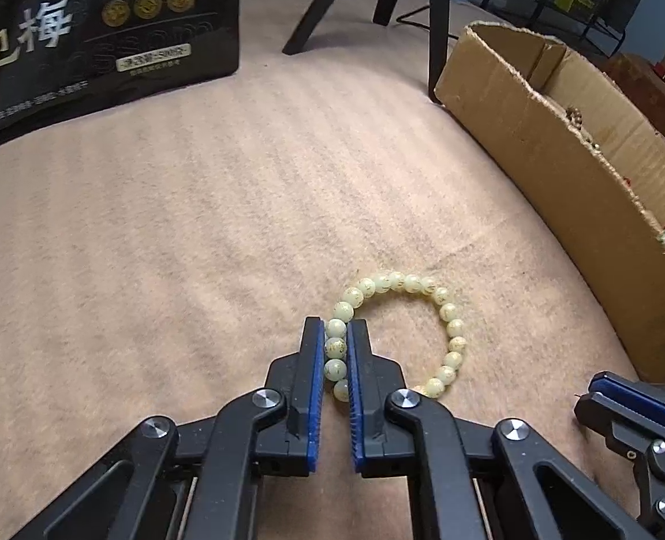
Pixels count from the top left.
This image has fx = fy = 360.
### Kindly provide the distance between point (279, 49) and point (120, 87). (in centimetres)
About 12 cm.

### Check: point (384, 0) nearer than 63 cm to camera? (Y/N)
Y.

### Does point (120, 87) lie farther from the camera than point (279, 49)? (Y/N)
N.

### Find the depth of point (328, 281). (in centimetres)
About 14 cm.

